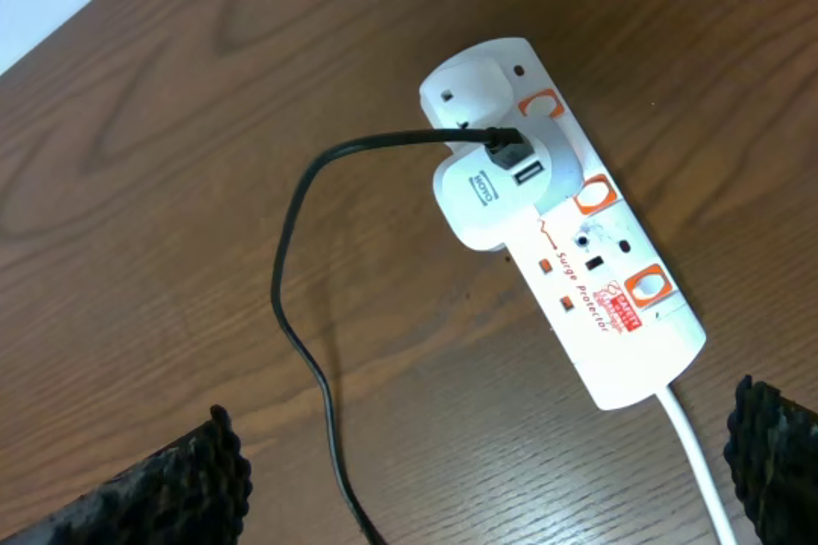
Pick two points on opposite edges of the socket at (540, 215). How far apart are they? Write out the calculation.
True size ≈ 20.6 cm
Opposite edges: (444, 62), (652, 394)
Size in the image = √((652 - 444)² + (394 - 62)²) = 392 px
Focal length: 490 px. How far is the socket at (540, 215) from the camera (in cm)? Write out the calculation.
Distance from the camera = focal length · true size / size in the image = 490 · 20.6 / 392 = 25.8 cm
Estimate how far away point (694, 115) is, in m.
0.26
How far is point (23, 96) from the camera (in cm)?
37.4
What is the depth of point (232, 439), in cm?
9.6
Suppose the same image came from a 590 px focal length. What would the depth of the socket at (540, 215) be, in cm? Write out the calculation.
Distance from the camera = focal length · true size / size in the image = 590 · 20.6 / 392 = 31.0 cm
